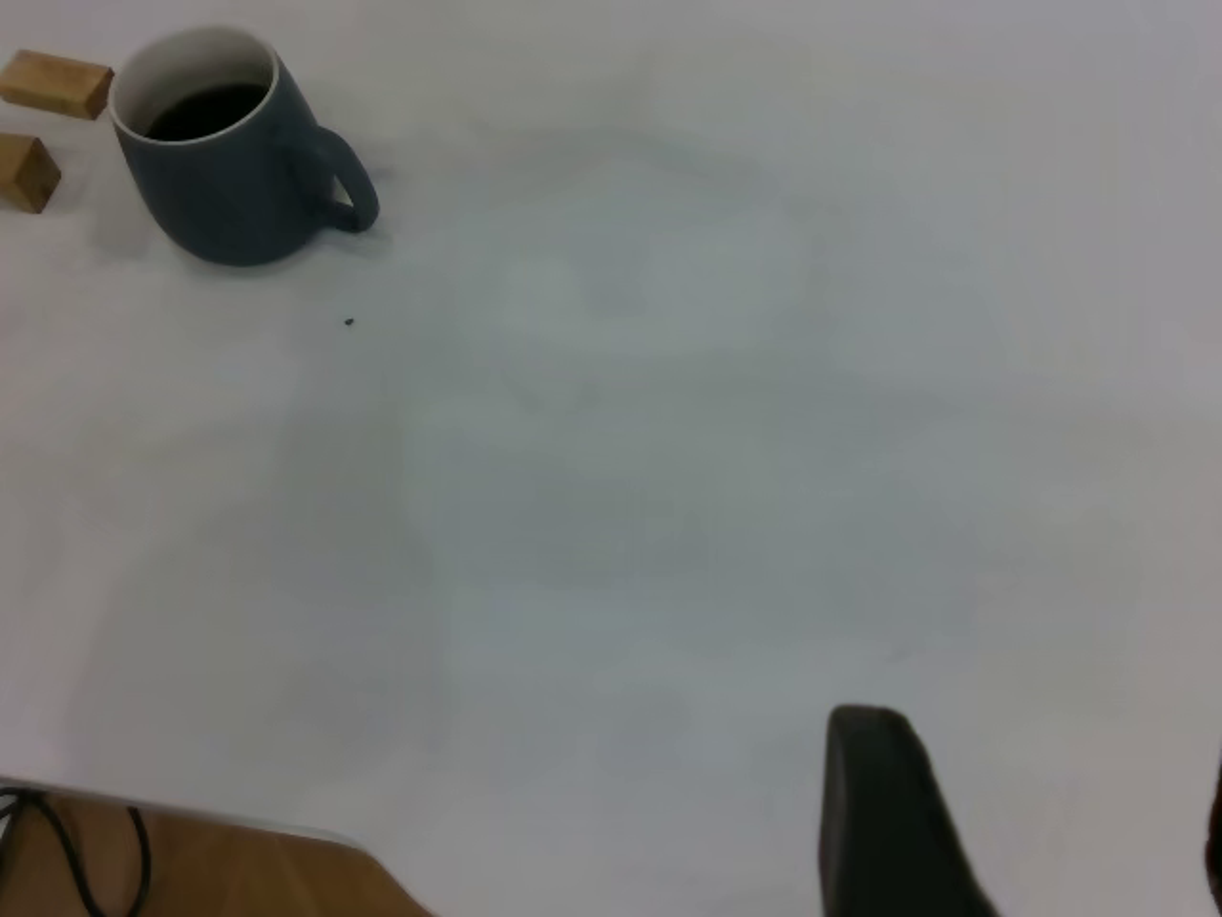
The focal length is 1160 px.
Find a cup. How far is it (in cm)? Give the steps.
Pixel: (226, 153)
Edges: (148, 205), (308, 105)
Size in pixels = sqrt((308 - 148)**2 + (205 - 105)**2) = 189 px
Physical size ~ 9.8 cm
Depth = focal length * physical size / size in pixels = 1160 * 9.8 / 189 = 60.1 cm
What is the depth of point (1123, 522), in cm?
52.1
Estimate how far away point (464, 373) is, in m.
0.578
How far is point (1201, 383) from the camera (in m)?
0.557
